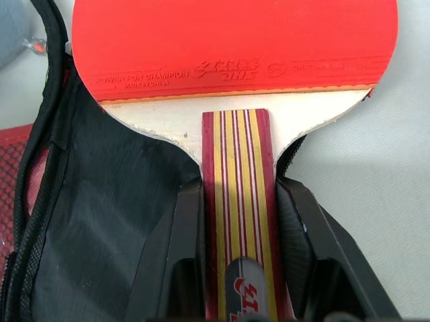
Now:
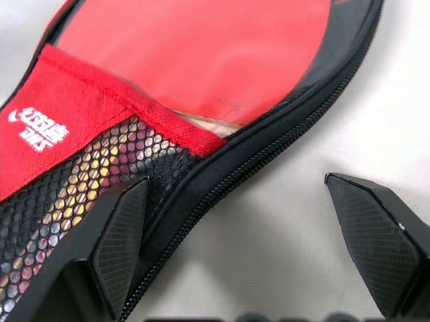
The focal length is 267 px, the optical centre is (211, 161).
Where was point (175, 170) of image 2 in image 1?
moved
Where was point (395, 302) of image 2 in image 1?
on the gripper
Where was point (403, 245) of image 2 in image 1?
on the gripper
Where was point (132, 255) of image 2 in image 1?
on the gripper
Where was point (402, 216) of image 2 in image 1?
on the gripper
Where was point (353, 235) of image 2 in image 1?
on the gripper
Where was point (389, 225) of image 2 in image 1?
on the gripper
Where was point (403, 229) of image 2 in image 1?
on the gripper
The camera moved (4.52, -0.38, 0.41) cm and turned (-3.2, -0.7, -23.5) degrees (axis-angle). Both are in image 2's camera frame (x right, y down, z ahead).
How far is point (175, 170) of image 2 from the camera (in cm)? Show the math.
Match in image 1: it moved, so can't triangulate
Estimated depth ≈ 9.5 cm
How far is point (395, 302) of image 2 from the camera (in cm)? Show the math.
Match in image 1: it moves with the camera, so can't triangulate
Estimated depth ≈ 6.6 cm
